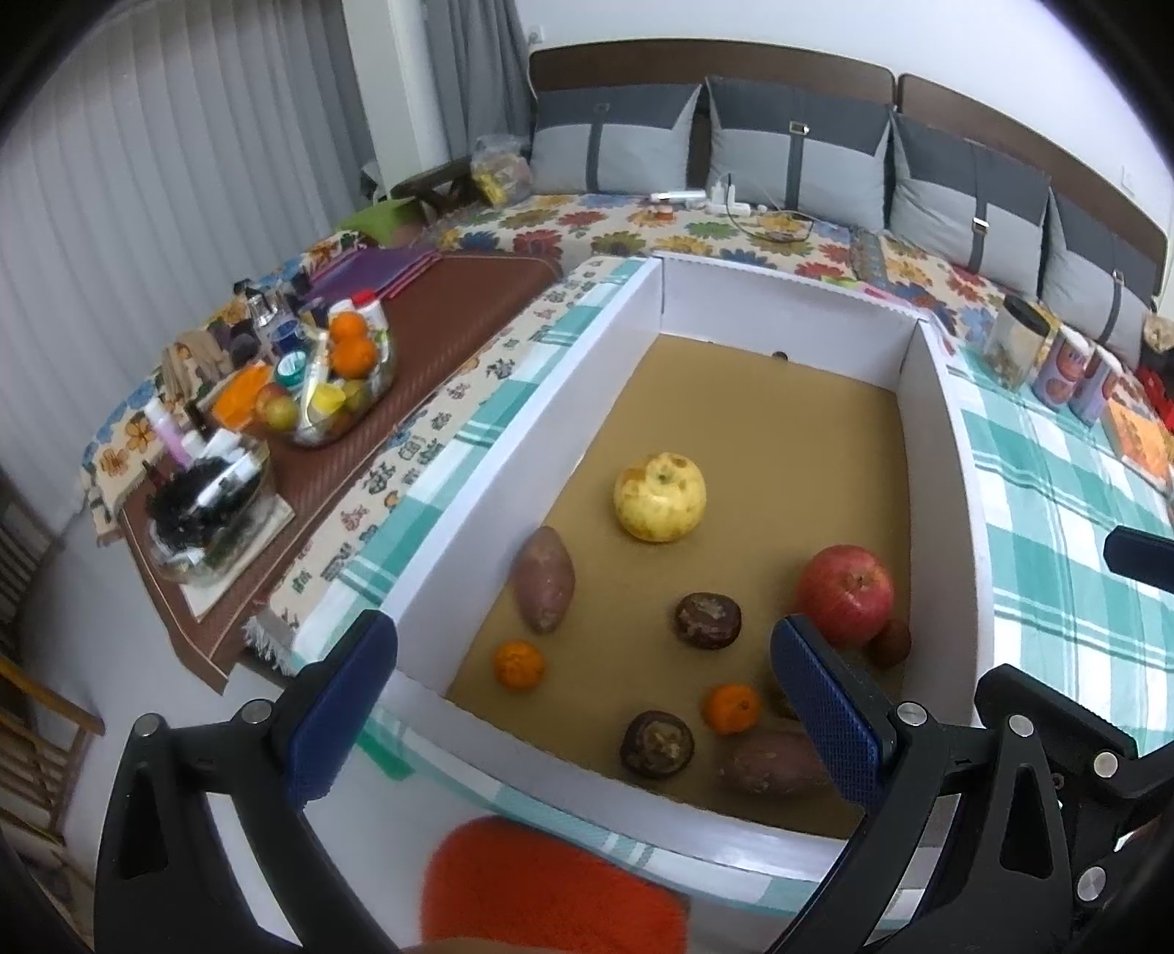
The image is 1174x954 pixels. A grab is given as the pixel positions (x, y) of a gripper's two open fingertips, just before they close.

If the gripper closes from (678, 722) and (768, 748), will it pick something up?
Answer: No

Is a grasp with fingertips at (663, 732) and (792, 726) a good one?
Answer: No

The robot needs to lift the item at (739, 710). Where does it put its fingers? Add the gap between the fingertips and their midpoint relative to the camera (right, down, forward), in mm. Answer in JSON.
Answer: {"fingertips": [[701, 682], [759, 743]], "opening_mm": 56, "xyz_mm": [90, 138, 241]}

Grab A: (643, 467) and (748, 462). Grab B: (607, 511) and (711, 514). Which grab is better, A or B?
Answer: B

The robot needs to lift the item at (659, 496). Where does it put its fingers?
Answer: [[600, 510], [717, 498]]

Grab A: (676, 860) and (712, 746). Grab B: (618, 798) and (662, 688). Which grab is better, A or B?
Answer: B

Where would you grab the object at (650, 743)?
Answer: [[611, 724], [704, 771]]

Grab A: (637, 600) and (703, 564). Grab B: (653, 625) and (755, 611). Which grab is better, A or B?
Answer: B

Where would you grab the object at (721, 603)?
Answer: [[660, 609], [751, 642]]

